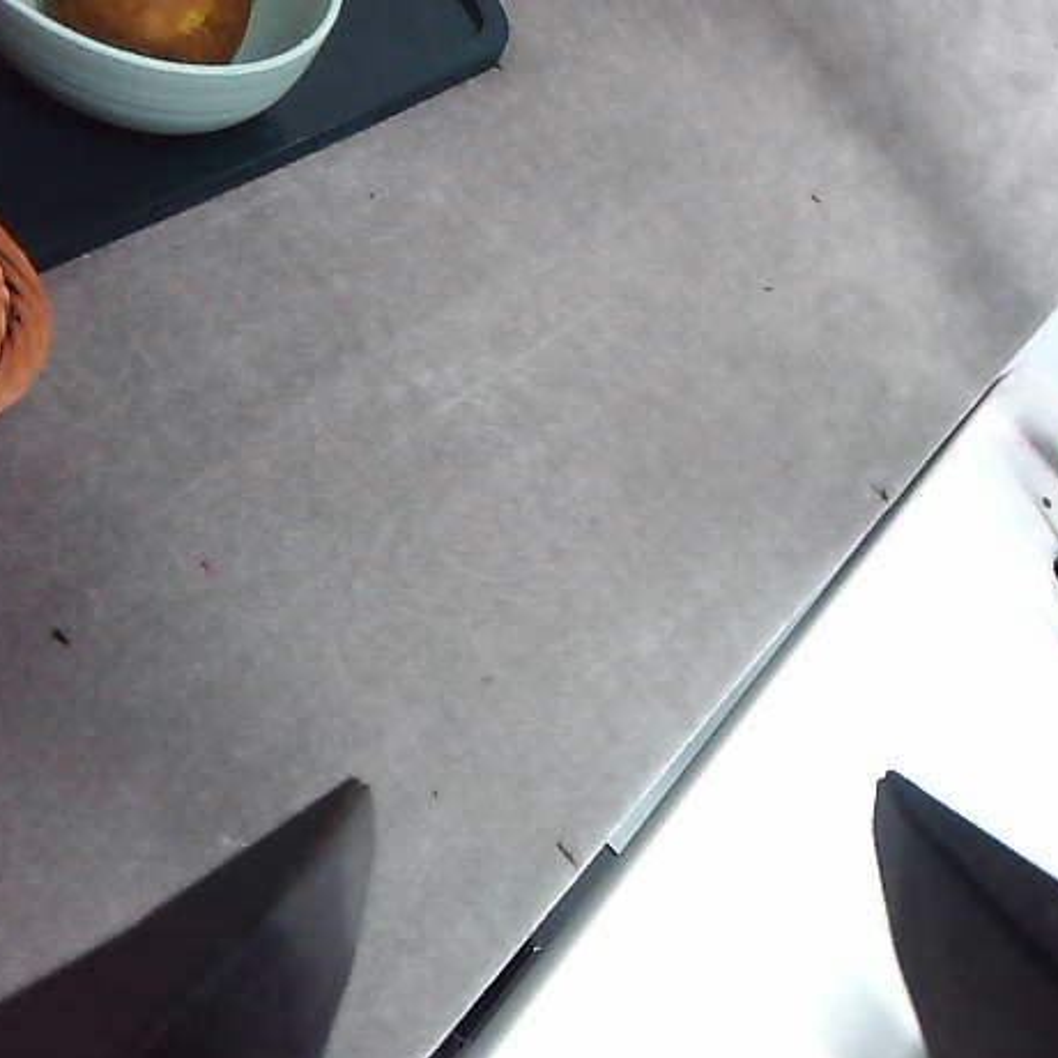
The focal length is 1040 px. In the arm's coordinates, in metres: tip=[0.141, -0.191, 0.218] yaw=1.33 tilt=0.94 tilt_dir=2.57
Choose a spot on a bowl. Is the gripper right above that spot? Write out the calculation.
Bowl: pixel (175, 95)
Going straight down, the gripper lands at: (335, 998)
Offset right in the image ≈ -0.089 m
Offset up in the image ≈ 0.241 m
Image right, in the arm's axes = (cos(yaw), sin(yaw)) = (cos(1.33), sin(1.33)) = (0.238, 0.971)
Image up, in the arm's axes = (-sin(yaw), cos(yaw)) = (-0.971, 0.238)
Move = offset right * image right + offset up * image up = -0.089 * (0.238, 0.971) + 0.241 * (-0.971, 0.238) = (-0.255, -0.029) m
Target = tip + move = (0.141, -0.191) + (-0.255, -0.029) = (-0.114, -0.220) m
Distance to move = sqrt((-0.255)^2 + (-0.029)^2) = 0.257 m
Lined up (within 0.02 m)? 0.257 >= 0.02, so no
